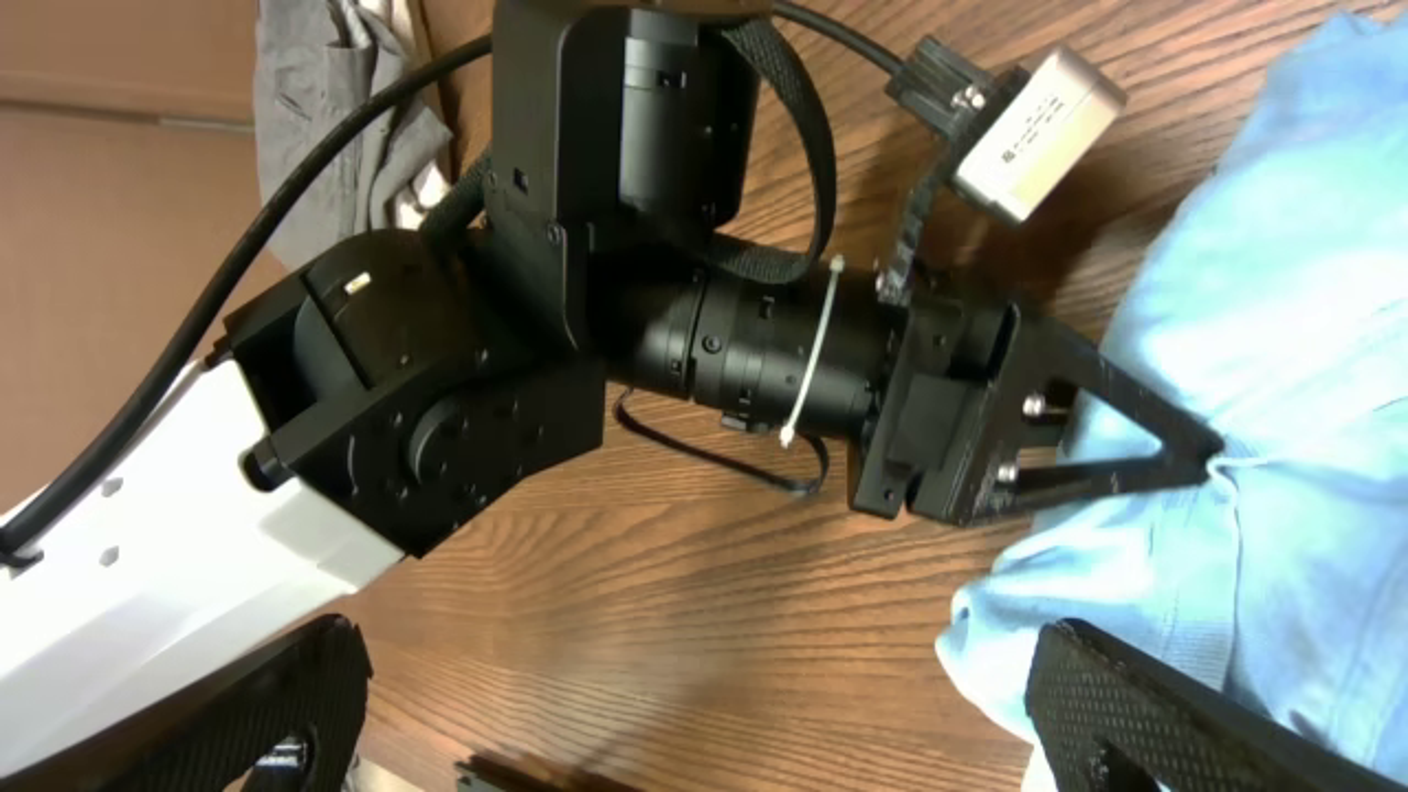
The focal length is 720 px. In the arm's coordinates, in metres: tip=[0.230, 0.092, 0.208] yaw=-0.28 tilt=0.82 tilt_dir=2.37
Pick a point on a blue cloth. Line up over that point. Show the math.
Blue cloth: pixel (1239, 573)
Where the gripper would land: (1049, 494)
Offset right in the image ≈ 0.039 m
Offset up in the image ≈ -0.021 m
Image right, in the arm's axes = (cos(yaw), sin(yaw)) = (cos(-0.28), sin(-0.28)) = (0.961, -0.276)
Image up, in the arm's axes = (-sin(yaw), cos(yaw)) = (0.276, 0.961)
Move = offset right × image right + offset up × image up = 0.039 × (0.961, -0.276) + (-0.021) × (0.276, 0.961) = (0.032, -0.031) m
Goal = tip + move = (0.230, 0.092) + (0.032, -0.031) = (0.262, 0.061) m
Length of the move = √(0.032² + (-0.031)²) = 0.045 m
Lined up already (within 0.02 m)? 0.045 ≥ 0.02, so no
